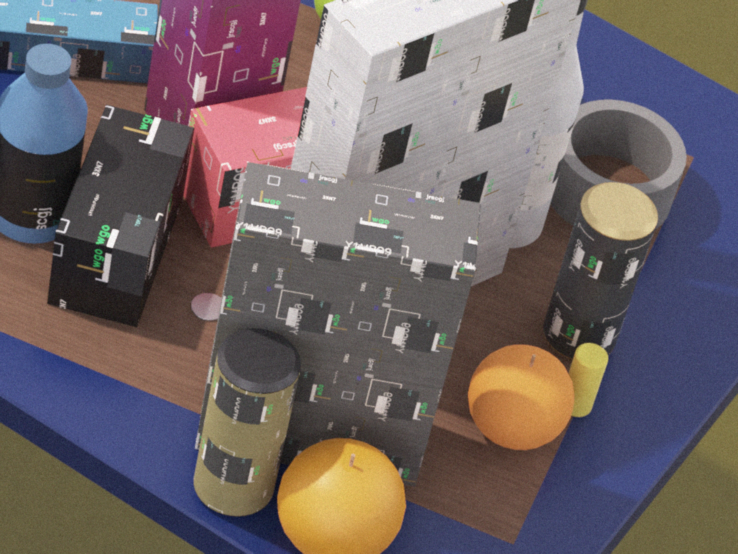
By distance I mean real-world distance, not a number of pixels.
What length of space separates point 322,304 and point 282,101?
27.7 cm

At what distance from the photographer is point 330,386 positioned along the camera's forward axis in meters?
1.878

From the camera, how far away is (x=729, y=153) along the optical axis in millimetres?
2215

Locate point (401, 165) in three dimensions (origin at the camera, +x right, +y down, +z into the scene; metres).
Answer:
(0.021, -0.073, 1.904)

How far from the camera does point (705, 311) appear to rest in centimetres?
209.8

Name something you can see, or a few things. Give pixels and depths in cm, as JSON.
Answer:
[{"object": "can", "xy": [600, 268], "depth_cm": 197.1}, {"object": "coin", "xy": [206, 306], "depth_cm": 202.1}]

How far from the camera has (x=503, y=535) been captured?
192.9 centimetres

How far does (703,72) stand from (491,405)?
1520 millimetres

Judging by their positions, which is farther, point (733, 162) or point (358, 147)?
point (733, 162)

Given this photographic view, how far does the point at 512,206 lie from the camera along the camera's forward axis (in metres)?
2.032

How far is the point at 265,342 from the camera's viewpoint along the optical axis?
72.09 inches

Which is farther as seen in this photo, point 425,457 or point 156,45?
point 156,45

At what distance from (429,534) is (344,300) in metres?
0.194

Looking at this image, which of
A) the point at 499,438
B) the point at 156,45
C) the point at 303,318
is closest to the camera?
the point at 303,318

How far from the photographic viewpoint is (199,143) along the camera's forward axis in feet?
6.688

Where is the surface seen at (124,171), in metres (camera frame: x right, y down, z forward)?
(-0.167, -0.072, 1.996)

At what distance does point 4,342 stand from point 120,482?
13.2cm

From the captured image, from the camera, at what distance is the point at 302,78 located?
7.198ft
